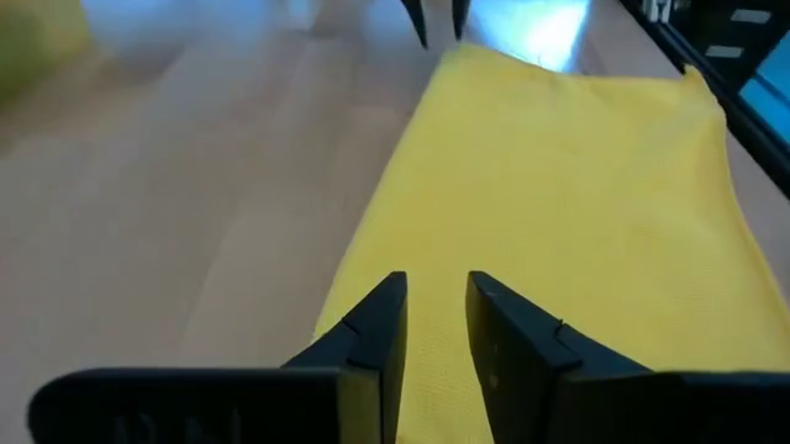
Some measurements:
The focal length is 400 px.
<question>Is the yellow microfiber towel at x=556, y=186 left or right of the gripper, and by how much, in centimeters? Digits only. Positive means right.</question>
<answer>8.1</answer>
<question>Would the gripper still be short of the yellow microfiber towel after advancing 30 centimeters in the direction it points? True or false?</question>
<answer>false</answer>
